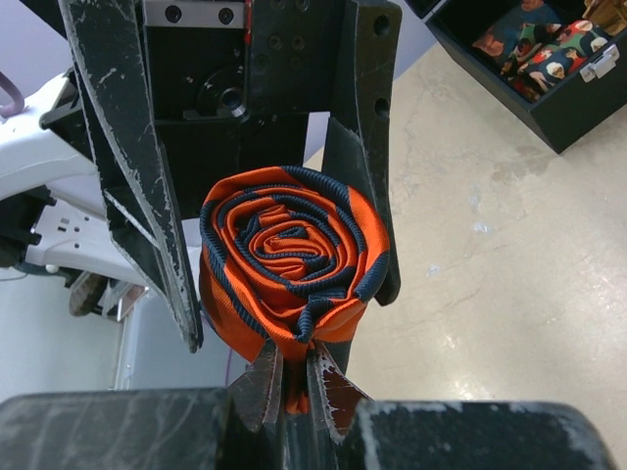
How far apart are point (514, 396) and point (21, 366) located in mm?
2680

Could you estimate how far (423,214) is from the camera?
1.734 ft

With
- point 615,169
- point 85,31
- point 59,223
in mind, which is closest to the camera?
point 85,31

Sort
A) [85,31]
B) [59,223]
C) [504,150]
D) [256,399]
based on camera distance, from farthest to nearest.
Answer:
[504,150] > [59,223] > [85,31] > [256,399]

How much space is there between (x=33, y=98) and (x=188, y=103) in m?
0.214

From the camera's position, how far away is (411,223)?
537mm

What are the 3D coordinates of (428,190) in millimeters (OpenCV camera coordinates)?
(145, -56, 539)

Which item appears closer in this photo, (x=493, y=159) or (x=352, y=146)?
(x=352, y=146)

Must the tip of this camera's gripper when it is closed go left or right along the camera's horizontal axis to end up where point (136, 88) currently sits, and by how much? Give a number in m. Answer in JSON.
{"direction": "left", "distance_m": 0.052}

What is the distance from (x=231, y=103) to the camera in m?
0.181

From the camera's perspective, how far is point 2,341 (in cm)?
229.0

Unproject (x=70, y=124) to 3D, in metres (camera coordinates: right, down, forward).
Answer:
(-0.159, -0.072, 0.274)

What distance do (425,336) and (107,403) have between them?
18.00 inches

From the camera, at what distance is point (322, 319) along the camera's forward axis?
129 mm

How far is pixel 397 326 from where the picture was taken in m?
0.491

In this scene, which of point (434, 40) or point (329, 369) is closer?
point (329, 369)

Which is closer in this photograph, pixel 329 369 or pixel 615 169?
pixel 329 369

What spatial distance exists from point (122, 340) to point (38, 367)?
1.739m

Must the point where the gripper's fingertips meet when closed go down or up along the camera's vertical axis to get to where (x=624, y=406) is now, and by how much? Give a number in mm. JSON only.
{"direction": "down", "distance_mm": 90}

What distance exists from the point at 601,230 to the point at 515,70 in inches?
7.11

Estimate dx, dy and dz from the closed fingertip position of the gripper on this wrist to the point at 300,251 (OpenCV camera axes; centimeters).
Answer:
(0.1, -3.2, 0.4)

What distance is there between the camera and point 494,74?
1.473 ft

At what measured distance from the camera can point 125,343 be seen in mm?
1007

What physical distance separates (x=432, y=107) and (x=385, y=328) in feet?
1.026

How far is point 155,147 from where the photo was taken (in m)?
0.139

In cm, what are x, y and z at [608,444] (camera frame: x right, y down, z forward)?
(21.8, 15.5, 31.4)

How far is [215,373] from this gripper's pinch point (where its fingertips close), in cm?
60.3
